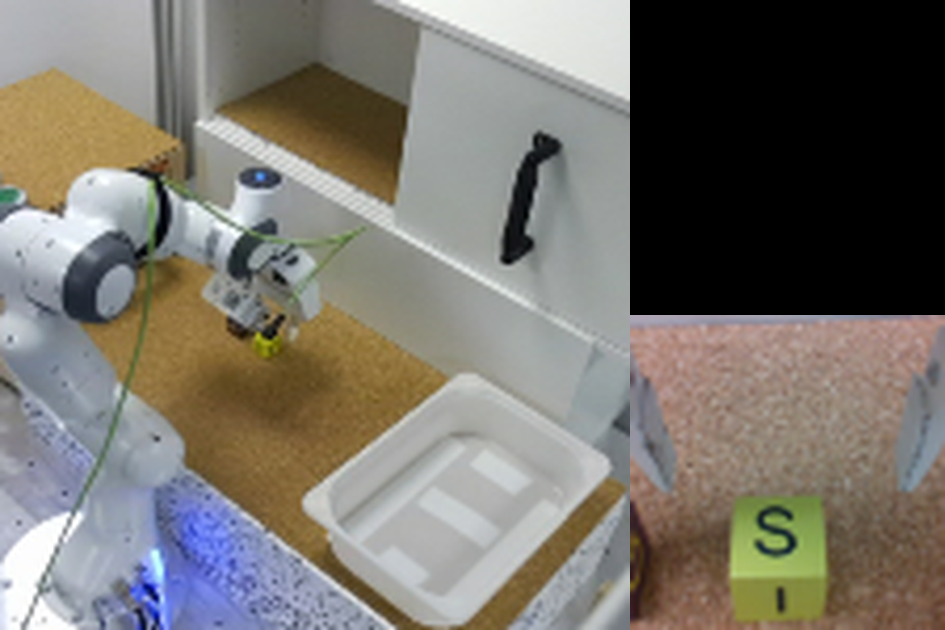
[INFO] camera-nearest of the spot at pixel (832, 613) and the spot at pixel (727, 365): The spot at pixel (832, 613)
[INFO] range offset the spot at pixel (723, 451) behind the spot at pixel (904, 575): 45 mm
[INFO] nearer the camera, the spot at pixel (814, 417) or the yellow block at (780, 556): The yellow block at (780, 556)
